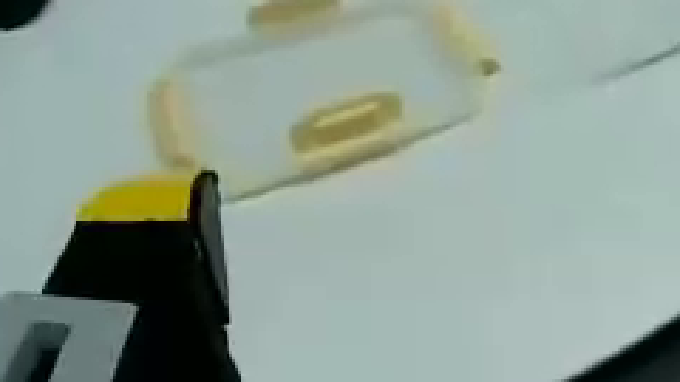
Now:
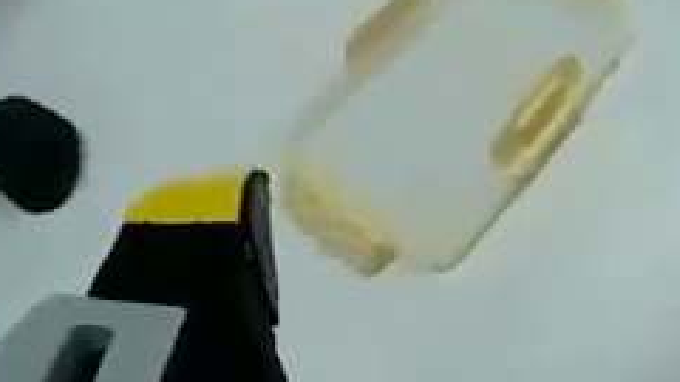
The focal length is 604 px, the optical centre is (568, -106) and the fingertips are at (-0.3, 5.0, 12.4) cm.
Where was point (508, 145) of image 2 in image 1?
[304, 135]
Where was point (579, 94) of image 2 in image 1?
[398, 131]
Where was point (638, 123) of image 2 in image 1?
[434, 178]
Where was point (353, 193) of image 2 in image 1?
[191, 115]
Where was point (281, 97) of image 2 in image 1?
[196, 30]
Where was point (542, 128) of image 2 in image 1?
[345, 139]
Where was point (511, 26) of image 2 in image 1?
[389, 60]
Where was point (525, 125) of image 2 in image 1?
[325, 128]
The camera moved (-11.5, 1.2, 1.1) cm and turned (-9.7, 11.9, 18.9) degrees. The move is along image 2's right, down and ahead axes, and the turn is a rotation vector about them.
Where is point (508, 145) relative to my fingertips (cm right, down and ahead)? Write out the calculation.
Match in image 1: (304, 135)
Lens distortion: too large to triangulate
Depth ≈ 23.7 cm
Right of the camera ≈ -2.5 cm
Down from the camera ≈ 10.6 cm
From the fingertips = (right, down, depth) - fingertips = (-2.5, 10.6, 23.7) - (-0.3, 5.0, 12.4) = (-2.2, 5.6, 11.3) cm
Between the fingers? no
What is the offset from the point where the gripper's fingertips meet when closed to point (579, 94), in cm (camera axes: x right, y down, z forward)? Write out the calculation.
Match in image 1: (398, 131)
Lens distortion: large, but it mostly cancels out here
Without the rotation = (398, 131) rotated by (9.7, -11.9, -18.9) degrees = (343, 95)
Parallax in x = 343 - 579 = -236 px
Pixels from centre = 343 - 568 = -225 px
Depth = (focal length × move right - pixels from centre × move ahead) / parallax = (604 × (-11.5) - (-225) × 1.1) / (-236) = (-6946 - (-247.5)) / (-236) = -6698.5 / (-236) = 28.4 cm
Right of the camera ≈ 0.5 cm
Down from the camera ≈ 9.8 cm
From the fingertips = (right, down, depth) - fingertips = (0.5, 9.8, 28.4) - (-0.3, 5.0, 12.4) = (0.8, 4.8, 16.0) cm
Between the fingers? no
